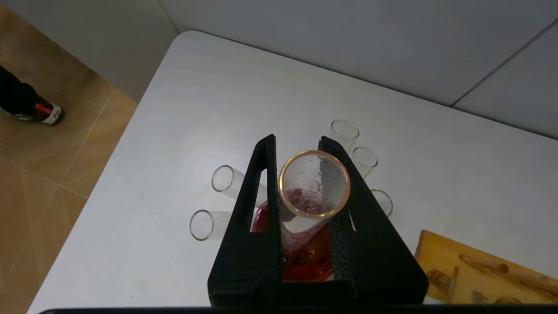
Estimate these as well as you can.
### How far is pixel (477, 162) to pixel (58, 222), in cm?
141.9 centimetres

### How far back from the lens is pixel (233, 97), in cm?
38.8 centimetres

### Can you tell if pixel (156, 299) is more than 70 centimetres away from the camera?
No

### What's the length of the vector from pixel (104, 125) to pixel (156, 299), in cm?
114.9 centimetres

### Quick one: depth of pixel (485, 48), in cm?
25.6 centimetres

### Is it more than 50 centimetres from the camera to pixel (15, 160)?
Yes

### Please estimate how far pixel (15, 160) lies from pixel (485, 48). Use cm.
169.0 centimetres

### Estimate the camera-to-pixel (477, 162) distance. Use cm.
33.5 centimetres

